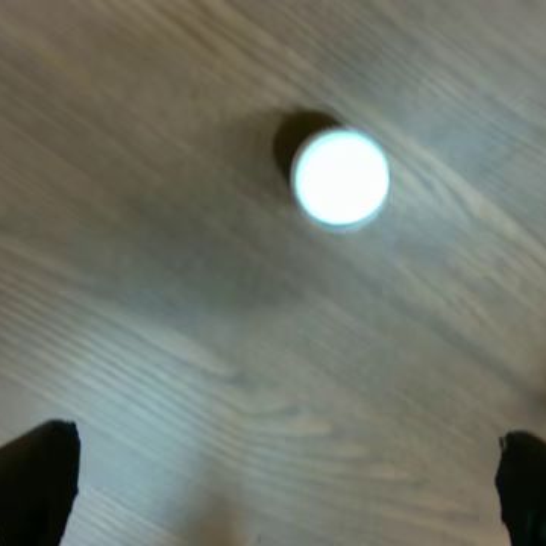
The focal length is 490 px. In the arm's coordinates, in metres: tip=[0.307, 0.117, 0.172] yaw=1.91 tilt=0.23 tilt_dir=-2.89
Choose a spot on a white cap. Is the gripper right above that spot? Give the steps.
White cap: at (340, 166)
Going straight down, the gripper lands at: (279, 259)
Error right in the image ≈ 0.018 m
Error up in the image ≈ 0.053 m
Image right, in the arm's axes = (cos(yaw), sin(yaw)) = (cos(1.91), sin(1.91)) = (-0.333, 0.943)
Image up, in the arm's axes = (-sin(yaw), cos(yaw)) = (-0.943, -0.333)
Move = error right × image right + error up × image up = 0.018 × (-0.333, 0.943) + 0.053 × (-0.943, -0.333) = (-0.056, -0.001) m
New position = tip + move = (0.307, 0.117) + (-0.056, -0.001) = (0.251, 0.116) m
Distance to move = √((-0.056)² + (-0.001)²) = 0.056 m
Lined up (within 0.02 m)? 0.056 ≥ 0.02, so no
